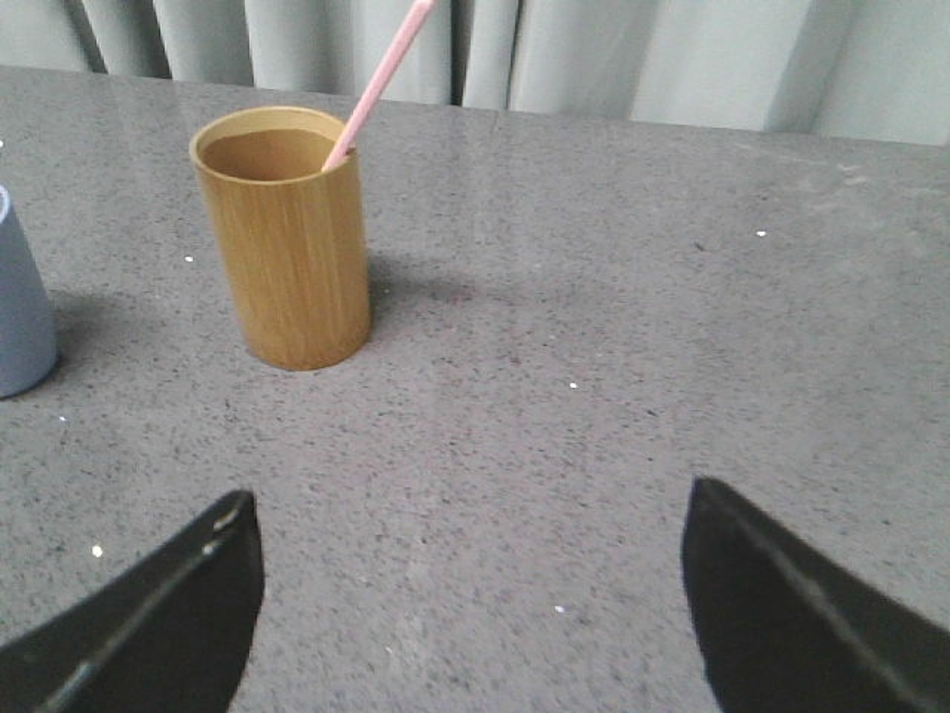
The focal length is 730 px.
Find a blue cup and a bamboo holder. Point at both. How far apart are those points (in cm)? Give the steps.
Blue cup: pixel (27, 333), depth ≈ 39.8 cm
Bamboo holder: pixel (285, 216), depth ≈ 35.6 cm
Offset across the image ≈ 15.9 cm
Depth offset = 39.8 − 35.6 = 4.2 cm
Distance = √(offset across the image² + depth offset²) = √(15.9² + 4.2²) = 16.4 cm
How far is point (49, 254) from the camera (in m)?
0.506
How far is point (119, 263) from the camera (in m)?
0.503
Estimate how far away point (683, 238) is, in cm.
54.9
